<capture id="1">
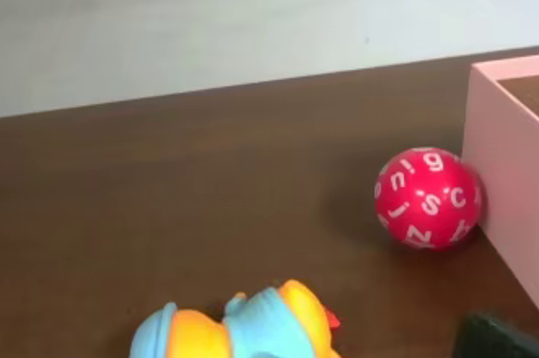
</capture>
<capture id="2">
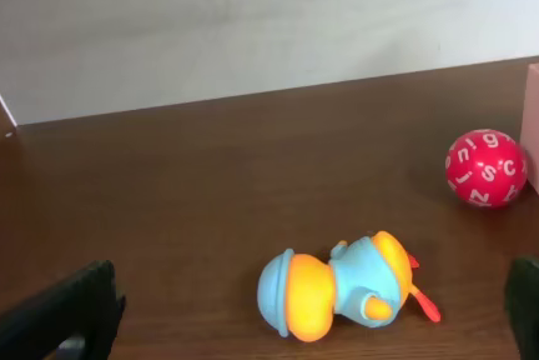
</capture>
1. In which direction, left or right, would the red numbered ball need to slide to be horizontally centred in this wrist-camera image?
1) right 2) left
2)
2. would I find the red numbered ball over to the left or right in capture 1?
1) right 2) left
1)
